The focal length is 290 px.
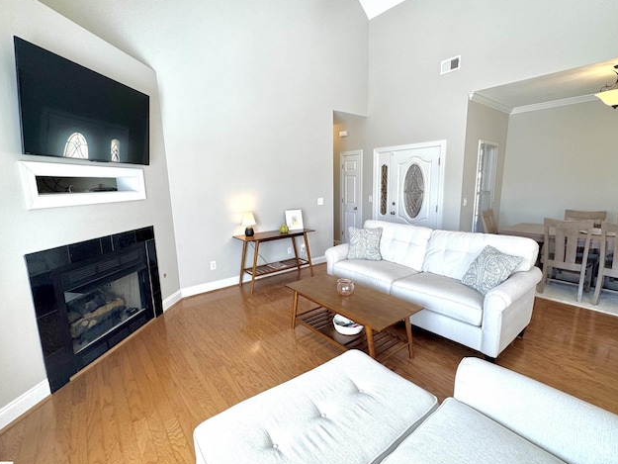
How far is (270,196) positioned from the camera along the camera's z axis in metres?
4.33

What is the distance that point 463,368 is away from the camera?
1290 millimetres

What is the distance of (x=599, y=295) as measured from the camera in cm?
341

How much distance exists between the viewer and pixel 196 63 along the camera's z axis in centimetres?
343

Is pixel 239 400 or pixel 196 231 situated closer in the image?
pixel 239 400

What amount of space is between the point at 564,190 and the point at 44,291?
6.78m

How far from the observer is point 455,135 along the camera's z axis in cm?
423

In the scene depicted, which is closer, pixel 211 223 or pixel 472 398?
pixel 472 398

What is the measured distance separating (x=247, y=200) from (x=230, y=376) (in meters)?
2.47

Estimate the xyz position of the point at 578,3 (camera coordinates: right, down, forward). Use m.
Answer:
(2.91, -2.46, 3.06)

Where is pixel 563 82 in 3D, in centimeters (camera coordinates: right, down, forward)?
(333, -195, 372)

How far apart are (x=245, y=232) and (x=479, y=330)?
289 centimetres

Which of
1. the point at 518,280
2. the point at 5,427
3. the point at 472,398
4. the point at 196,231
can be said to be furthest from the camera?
the point at 196,231

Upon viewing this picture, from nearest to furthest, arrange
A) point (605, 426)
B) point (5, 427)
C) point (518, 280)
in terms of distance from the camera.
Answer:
point (605, 426) → point (5, 427) → point (518, 280)

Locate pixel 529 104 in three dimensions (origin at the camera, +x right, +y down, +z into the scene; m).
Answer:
(3.71, -2.14, 4.79)

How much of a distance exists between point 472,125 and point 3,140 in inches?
200

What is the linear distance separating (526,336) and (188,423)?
2.93 m

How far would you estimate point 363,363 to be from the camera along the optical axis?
5.16 feet

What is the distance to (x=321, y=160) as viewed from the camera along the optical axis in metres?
4.86

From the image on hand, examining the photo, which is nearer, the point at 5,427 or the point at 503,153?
the point at 5,427

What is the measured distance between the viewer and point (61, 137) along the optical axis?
2065 mm

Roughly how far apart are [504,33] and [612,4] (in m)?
0.96

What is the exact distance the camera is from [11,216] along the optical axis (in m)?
1.85
